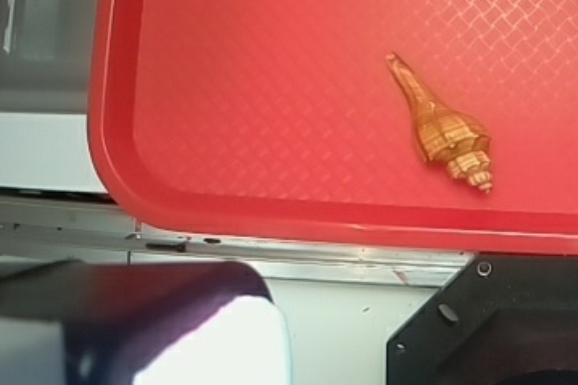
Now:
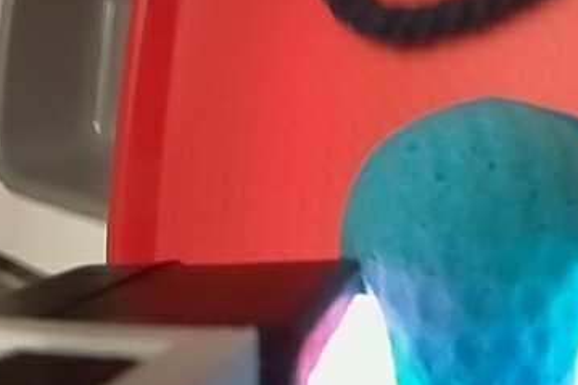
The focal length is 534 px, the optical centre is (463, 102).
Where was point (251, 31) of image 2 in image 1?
out of view
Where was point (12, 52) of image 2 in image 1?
out of view
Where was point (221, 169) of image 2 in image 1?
[212, 26]
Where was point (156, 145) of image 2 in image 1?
[138, 15]
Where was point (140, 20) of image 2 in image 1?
out of view
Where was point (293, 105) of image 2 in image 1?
out of view
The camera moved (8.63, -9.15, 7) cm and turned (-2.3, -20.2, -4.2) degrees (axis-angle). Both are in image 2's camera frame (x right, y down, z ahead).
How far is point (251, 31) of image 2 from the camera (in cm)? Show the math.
In image 1: out of view, so can't triangulate
Depth ≈ 24.0 cm
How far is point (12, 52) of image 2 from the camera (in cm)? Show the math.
In image 1: out of view, so can't triangulate
Depth ≈ 32.1 cm
